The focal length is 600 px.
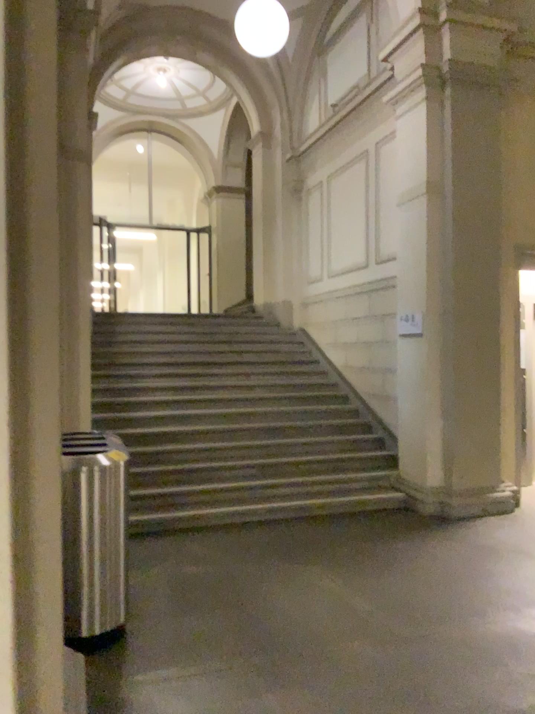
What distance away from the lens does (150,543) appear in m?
4.90

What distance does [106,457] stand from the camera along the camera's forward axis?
10.6 feet

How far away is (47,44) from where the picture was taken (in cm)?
208

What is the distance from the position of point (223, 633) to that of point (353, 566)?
4.37ft

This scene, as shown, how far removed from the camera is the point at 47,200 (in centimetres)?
208

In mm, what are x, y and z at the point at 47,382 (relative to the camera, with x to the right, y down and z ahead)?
(-771, 95, 2084)

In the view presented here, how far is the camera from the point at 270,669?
292 cm

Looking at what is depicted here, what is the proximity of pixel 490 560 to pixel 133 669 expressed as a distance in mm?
2743

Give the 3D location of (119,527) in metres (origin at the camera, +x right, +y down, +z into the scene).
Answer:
(-0.81, 0.94, 3.26)

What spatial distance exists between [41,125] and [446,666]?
300cm

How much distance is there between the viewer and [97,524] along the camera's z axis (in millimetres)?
3109

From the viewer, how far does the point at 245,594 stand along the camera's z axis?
384cm

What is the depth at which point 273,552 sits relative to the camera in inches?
183

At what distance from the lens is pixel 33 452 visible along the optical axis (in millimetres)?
2078

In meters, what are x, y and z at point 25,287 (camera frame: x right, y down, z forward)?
(-0.84, -0.23, 2.06)

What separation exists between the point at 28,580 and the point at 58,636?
233mm
